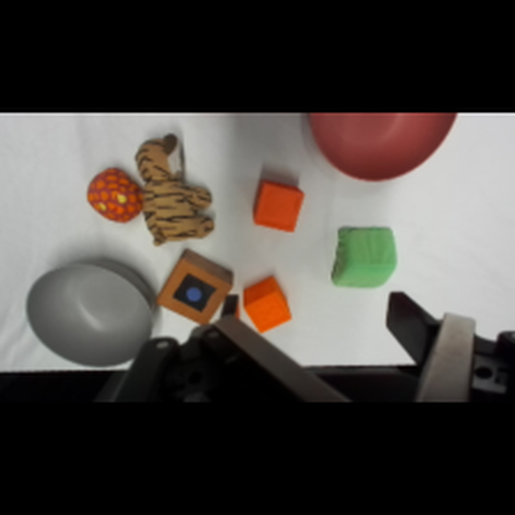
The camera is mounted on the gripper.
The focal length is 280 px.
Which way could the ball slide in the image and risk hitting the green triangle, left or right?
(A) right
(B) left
(A) right
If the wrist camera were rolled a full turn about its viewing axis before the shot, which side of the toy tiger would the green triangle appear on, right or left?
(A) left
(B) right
(B) right
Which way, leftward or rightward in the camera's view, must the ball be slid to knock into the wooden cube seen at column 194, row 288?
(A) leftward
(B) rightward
(B) rightward
